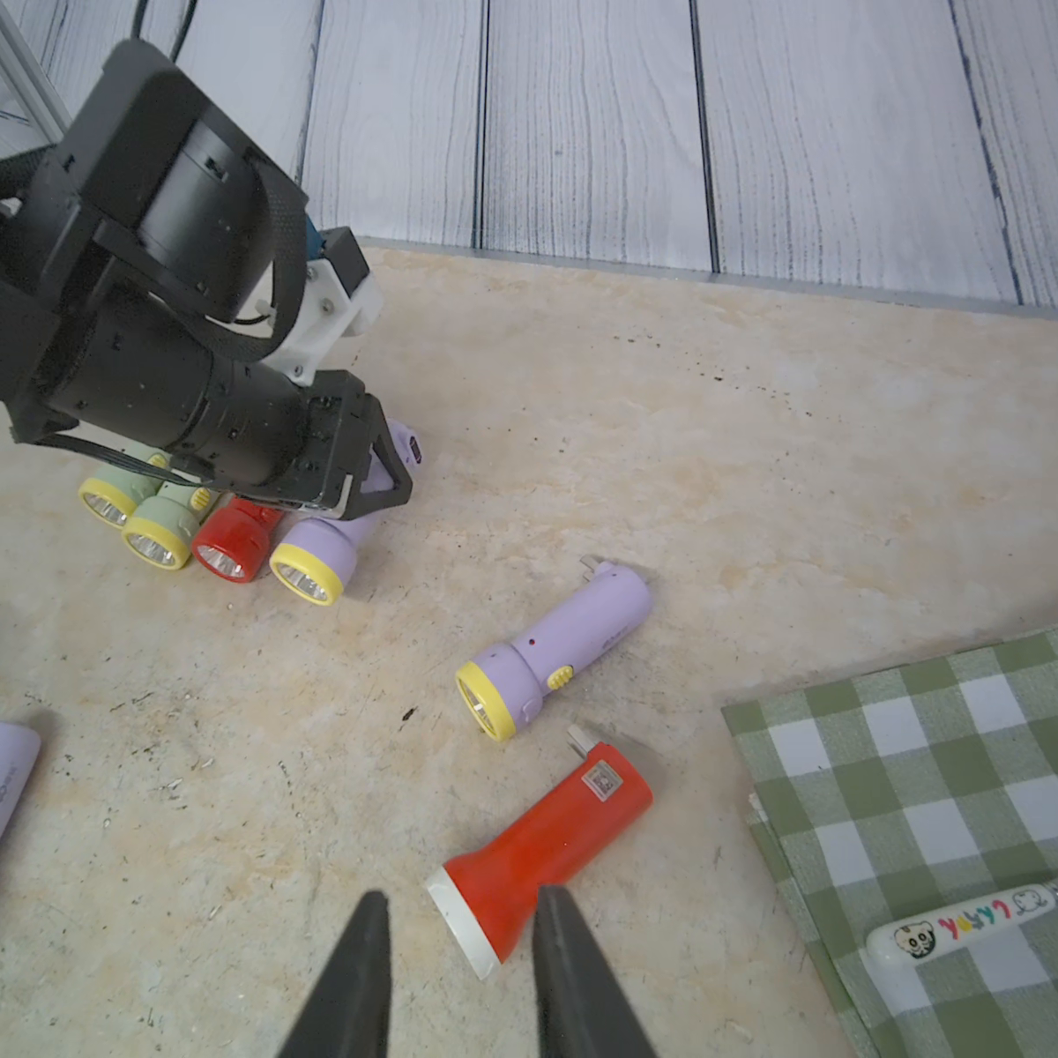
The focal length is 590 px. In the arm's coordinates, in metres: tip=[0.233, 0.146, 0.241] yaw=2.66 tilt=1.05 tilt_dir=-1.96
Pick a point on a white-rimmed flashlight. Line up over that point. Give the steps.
White-rimmed flashlight: at (539, 853)
Where the gripper would land: (540, 954)
Gap right in the picture ≈ 0.002 m
Gap up in the picture ≈ 0.036 m
Picture right, in the arm's axes = (cos(yaw), sin(yaw)) = (cos(2.66), sin(2.66)) = (-0.886, 0.463)
Picture up, in the arm's axes = (-sin(yaw), cos(yaw)) = (-0.463, -0.886)
Move = gap right × picture right + gap up × picture up = 0.002 × (-0.886, 0.463) + 0.036 × (-0.463, -0.886) = (-0.018, -0.031) m
New position = tip + move = (0.233, 0.146) + (-0.018, -0.031) = (0.215, 0.115) m
Distance to move = √((-0.018)² + (-0.031)²) = 0.036 m
Already lined up (within 0.02 m)? 0.036 ≥ 0.02, so no
